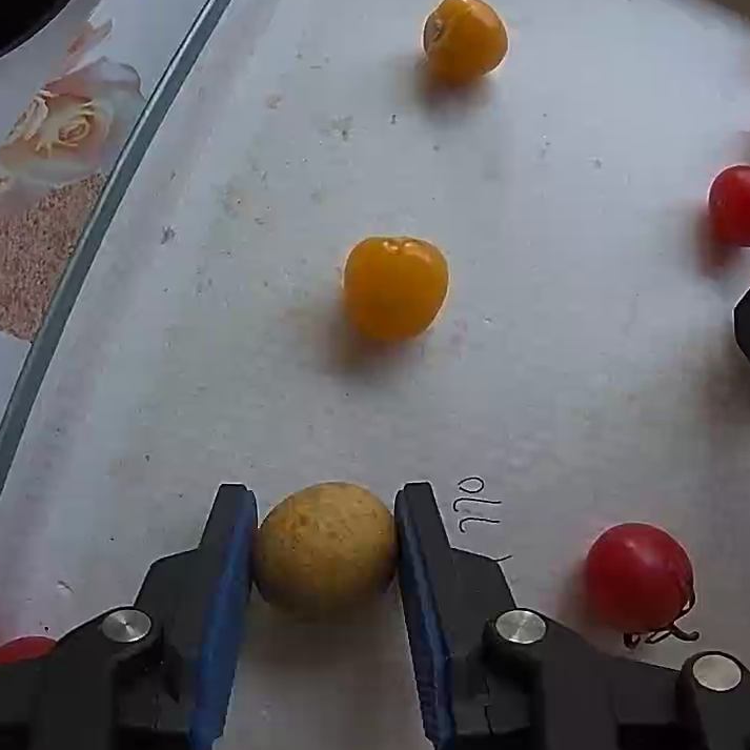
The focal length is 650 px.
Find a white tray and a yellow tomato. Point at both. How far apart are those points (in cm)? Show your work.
White tray: pixel (580, 379), depth: about 13.7 cm
Yellow tomato: pixel (392, 279), depth: about 12.6 cm
Gap in the image plane: about 4.8 cm
Depth gap = 13.7 - 12.6 = 1.1 cm
Straight-line distance = sqrt(gap in the image plane^2 + depth gap^2) = sqrt(4.8^2 + 1.1^2) = 4.9 cm
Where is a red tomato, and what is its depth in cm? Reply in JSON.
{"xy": [743, 198], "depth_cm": 13.4}
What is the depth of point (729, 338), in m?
0.140
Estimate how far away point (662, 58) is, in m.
0.166
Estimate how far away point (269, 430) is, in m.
0.134
